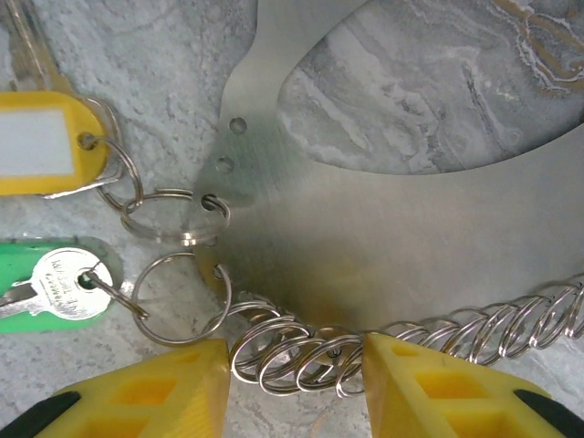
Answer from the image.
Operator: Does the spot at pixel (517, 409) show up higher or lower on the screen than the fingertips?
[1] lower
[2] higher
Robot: 1
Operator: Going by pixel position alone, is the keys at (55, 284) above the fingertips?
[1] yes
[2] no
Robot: 1
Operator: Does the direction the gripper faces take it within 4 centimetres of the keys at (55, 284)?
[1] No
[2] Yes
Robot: 1
